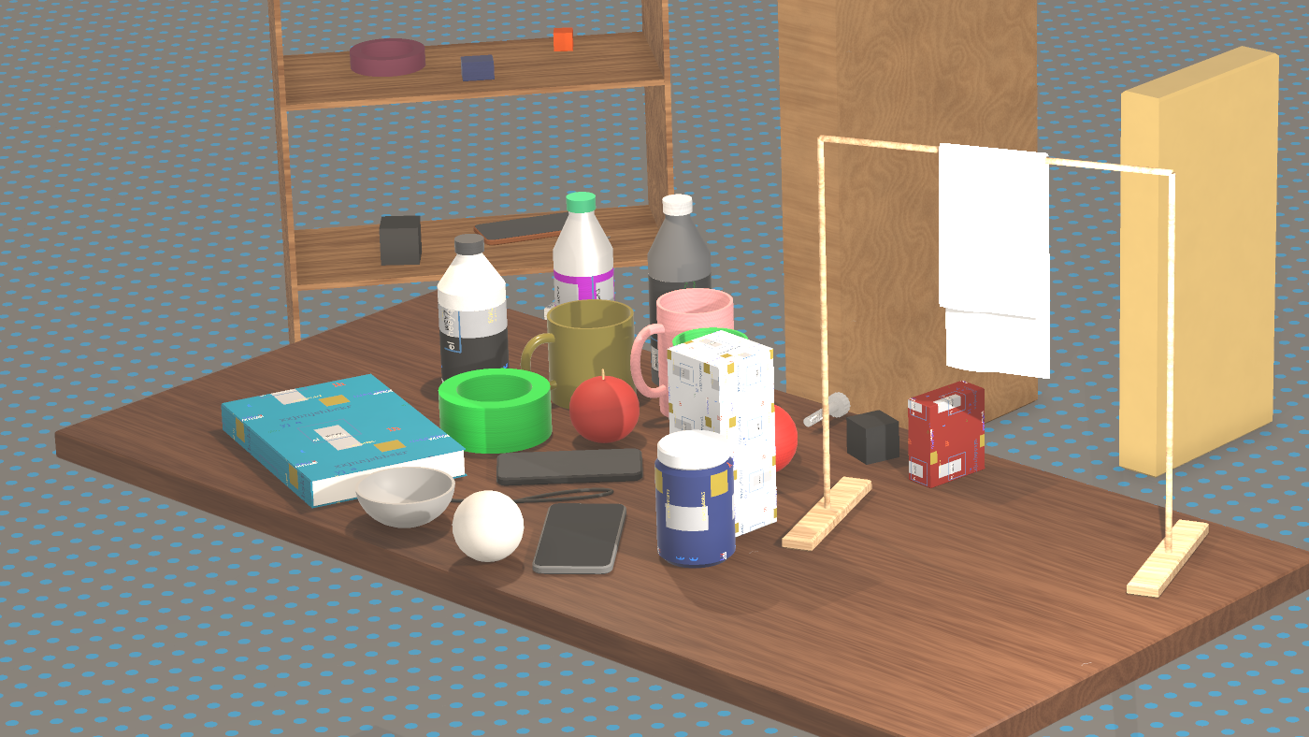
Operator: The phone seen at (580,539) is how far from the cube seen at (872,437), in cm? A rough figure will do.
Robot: 34
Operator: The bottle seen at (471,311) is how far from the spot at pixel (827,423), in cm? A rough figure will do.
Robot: 49
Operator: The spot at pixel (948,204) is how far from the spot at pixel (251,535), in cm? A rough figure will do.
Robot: 218
